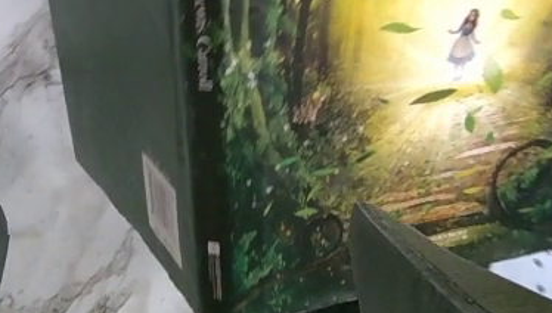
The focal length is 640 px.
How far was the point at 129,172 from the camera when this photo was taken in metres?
0.226

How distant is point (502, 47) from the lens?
20.5 centimetres

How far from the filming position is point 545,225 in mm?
243

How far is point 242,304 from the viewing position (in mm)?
205

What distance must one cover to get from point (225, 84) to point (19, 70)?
22.6cm

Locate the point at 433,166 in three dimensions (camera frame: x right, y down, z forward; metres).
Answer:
(0.050, 0.003, 0.213)

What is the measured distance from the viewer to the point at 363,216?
0.142m

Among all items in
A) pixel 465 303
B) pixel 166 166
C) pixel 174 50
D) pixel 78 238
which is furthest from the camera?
pixel 78 238

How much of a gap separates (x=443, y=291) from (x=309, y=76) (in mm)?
97

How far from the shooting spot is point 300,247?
0.675 feet

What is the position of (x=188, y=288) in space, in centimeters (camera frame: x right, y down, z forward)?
(-2.9, 4.3, 20.8)

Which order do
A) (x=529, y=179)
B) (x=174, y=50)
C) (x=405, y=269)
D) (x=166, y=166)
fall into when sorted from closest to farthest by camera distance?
1. (x=405, y=269)
2. (x=174, y=50)
3. (x=166, y=166)
4. (x=529, y=179)

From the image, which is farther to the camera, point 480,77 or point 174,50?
point 480,77

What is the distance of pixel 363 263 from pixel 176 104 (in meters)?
0.070

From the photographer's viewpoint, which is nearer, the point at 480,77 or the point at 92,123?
the point at 480,77

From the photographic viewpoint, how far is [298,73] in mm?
181

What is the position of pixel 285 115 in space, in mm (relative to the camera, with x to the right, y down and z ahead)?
(2, -12, 185)

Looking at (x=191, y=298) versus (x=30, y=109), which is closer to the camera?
(x=191, y=298)

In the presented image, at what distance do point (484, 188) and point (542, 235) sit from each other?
1.46 inches

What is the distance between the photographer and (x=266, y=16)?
0.170 metres

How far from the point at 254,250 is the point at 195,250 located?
0.018 meters

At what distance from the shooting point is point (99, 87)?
0.227 m

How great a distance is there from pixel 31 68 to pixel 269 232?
22.6cm
